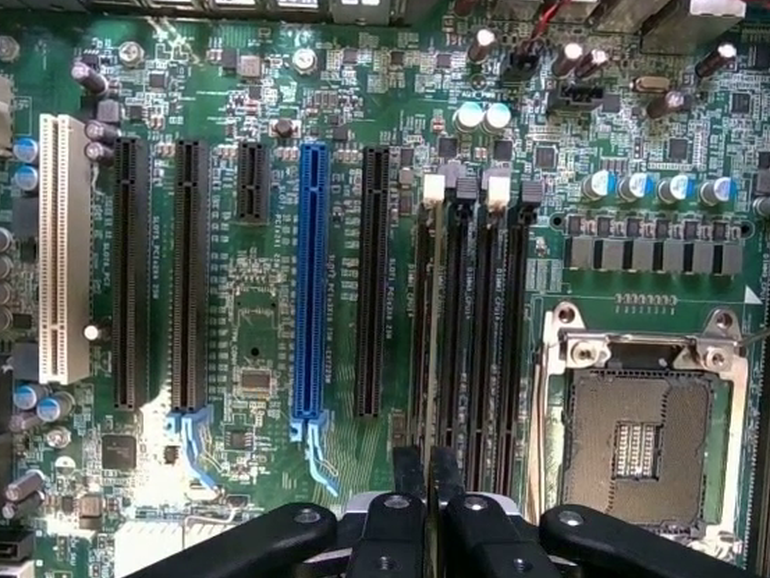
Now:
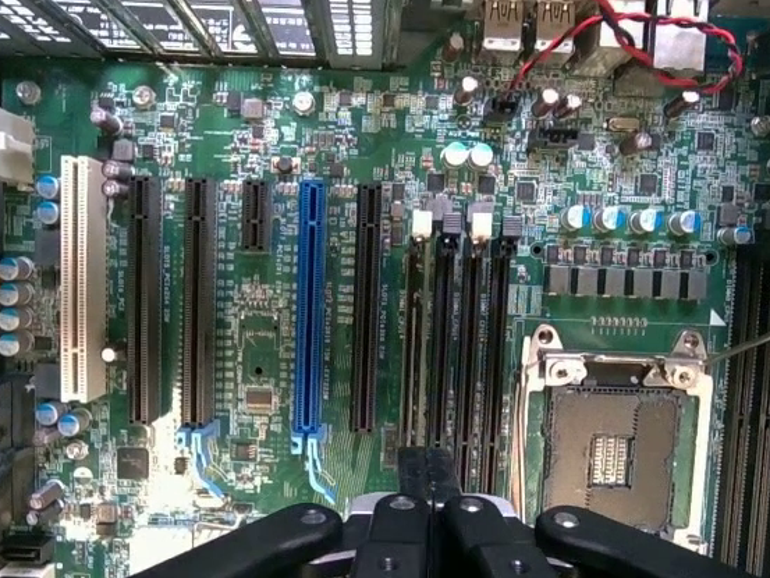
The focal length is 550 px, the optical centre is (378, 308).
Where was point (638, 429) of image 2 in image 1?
[666, 416]
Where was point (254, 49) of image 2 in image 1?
[251, 1]
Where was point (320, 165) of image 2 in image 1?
[323, 128]
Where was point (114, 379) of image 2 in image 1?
[99, 360]
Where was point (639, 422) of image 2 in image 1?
[668, 409]
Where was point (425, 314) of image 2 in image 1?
[436, 289]
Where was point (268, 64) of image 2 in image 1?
[266, 19]
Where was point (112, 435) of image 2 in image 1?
[96, 421]
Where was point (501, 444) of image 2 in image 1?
[519, 432]
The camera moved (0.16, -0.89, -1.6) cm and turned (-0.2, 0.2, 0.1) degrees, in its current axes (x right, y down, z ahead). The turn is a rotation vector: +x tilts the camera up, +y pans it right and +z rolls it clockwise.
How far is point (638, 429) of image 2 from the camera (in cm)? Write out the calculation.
Same point in image 1: (666, 416)
Lens distortion: small
Without the rotation = (666, 416) rotated by (0.2, -0.2, -0.1) degrees = (664, 413)
Parallax in x = 664 − 638 = 26 px
Pixels from centre = 664 − 378 = 286 px
Depth = (focal length × move right − pixels from centre × move ahead) ÷ parallax = (550 × 0.16 − 286 × (-1.6)) ÷ 26 = (88 − (-457.6)) ÷ 26 = 545.6 ÷ 26 = 21.0 cm
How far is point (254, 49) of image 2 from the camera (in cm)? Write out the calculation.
Same point in image 1: (251, 1)
Lens distortion: small
Without the rotation = (251, 1) rotated by (0.2, -0.2, -0.1) degrees = (248, -2)
Parallax in y = -2 − 49 = -51 px
Pixels from centre = -2 − 308 = -310 px
Depth = (focal length × move down − pixels from centre × move ahead) ÷ parallax = (550 × (-0.89) − (-310) × (-1.6)) ÷ (-51) = (-489.5 − 496) ÷ (-51) = -985.5 ÷ (-51) = 19.3 cm
